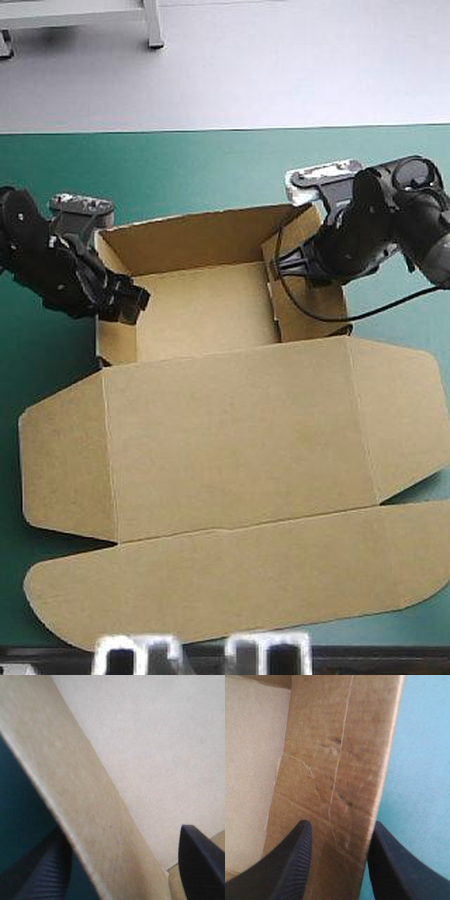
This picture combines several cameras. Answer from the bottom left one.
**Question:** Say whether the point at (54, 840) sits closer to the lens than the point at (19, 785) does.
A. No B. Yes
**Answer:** B.

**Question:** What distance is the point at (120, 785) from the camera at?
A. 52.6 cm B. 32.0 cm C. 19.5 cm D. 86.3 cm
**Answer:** C.

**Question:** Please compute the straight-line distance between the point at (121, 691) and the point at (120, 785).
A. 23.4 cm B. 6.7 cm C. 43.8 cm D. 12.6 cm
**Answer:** B.

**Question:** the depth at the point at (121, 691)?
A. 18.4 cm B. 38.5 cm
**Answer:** A.

